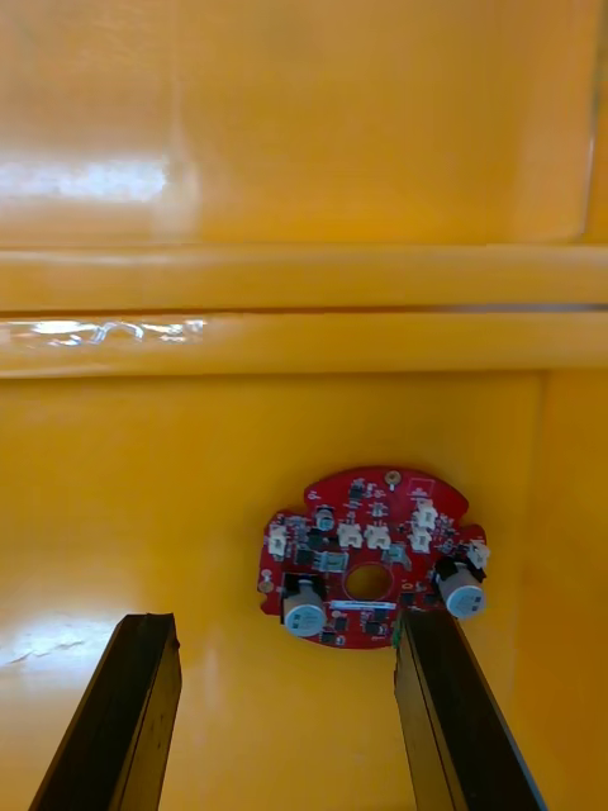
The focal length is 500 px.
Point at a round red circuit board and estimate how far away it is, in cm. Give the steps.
Pixel: (373, 555)
Opposite edges: (261, 556), (488, 556)
Size in pixels = 488 - 261 = 227 px
Physical size ≈ 9.0 cm
Depth = focal length × physical size / size in pixels = 500 × 9.0 / 227 = 19.8 cm
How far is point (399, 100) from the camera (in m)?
0.176
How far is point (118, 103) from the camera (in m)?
0.168
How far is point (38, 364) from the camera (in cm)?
12.1
